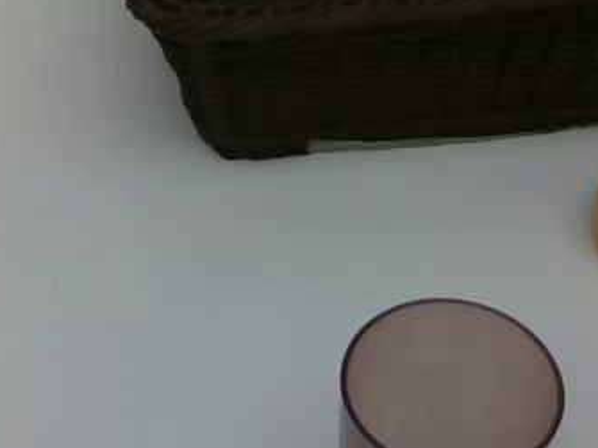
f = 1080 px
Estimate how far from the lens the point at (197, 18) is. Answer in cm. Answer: 45.9 cm.
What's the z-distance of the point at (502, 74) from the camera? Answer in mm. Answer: 514 mm.
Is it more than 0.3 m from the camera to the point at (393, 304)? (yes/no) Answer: Yes.
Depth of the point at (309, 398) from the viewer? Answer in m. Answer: 0.443 m.
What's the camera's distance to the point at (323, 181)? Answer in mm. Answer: 533 mm.
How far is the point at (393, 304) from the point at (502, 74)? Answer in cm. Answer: 12.2 cm.
